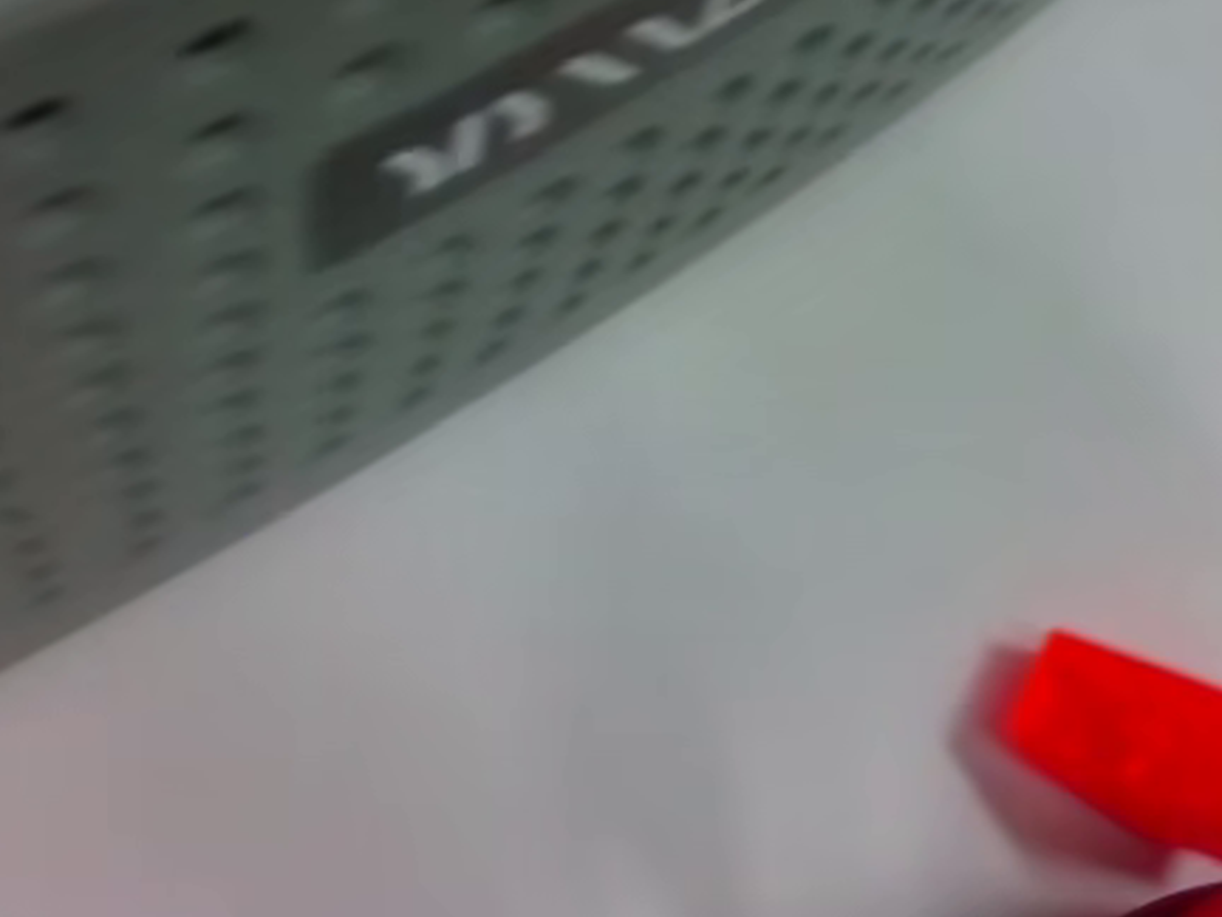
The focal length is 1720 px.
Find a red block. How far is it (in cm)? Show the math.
Location: (1172, 754)
Edges: (1123, 823), (1176, 674)
Apparent size = √((1176 − 1123)² + (823 − 674)²) = 158 px
Actual size ≈ 2.1 cm
Depth = focal length × actual size ÷ apparent size = 1720 × 2.1 ÷ 158 = 22.9 cm
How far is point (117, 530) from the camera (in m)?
0.17
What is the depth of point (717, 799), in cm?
22.2
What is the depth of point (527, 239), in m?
0.17
